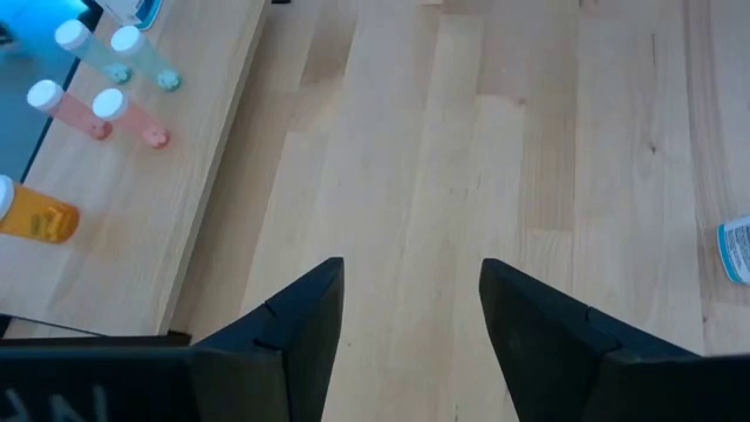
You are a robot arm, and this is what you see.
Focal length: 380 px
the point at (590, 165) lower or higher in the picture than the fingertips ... higher
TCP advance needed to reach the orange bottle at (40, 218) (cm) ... 20.4
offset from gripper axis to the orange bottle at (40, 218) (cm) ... left by 30.1, down by 5.7
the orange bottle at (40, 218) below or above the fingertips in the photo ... above
